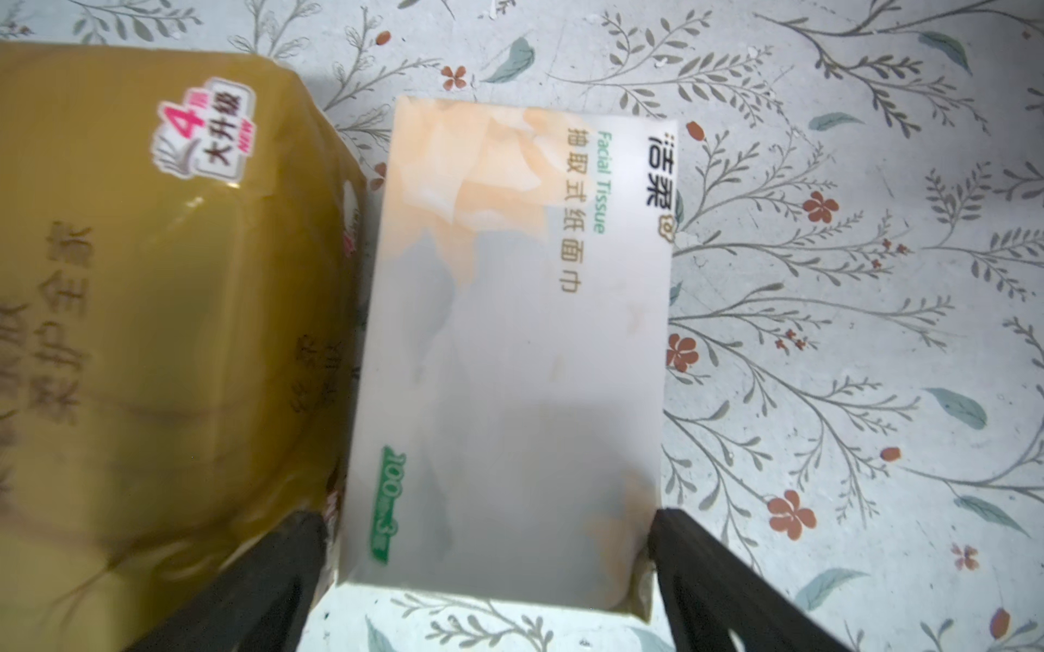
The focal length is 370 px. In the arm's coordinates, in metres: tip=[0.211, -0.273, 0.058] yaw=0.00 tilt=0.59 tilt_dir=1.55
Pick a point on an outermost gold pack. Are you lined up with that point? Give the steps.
Outermost gold pack: at (182, 182)
Going straight down, the gripper lands at: (497, 529)
Gap right in the picture: about -0.073 m
Gap up in the picture: about 0.079 m
Picture right, in the arm's axes = (cos(yaw), sin(yaw)) = (cos(0.00), sin(0.00)) = (1.000, 0.000)
Picture up, in the arm's axes = (-sin(yaw), cos(yaw)) = (0.000, 1.000)
Move = gap right * picture right + gap up * picture up = -0.073 * (1.000, 0.000) + 0.079 * (0.000, 1.000) = (-0.073, 0.079) m
Target = tip + move = (0.211, -0.273) + (-0.073, 0.079) = (0.138, -0.194) m
Length of the move = sqrt((-0.073)^2 + 0.079^2) = 0.108 m
Lined up (within 0.02 m)? 0.108 >= 0.02, so no
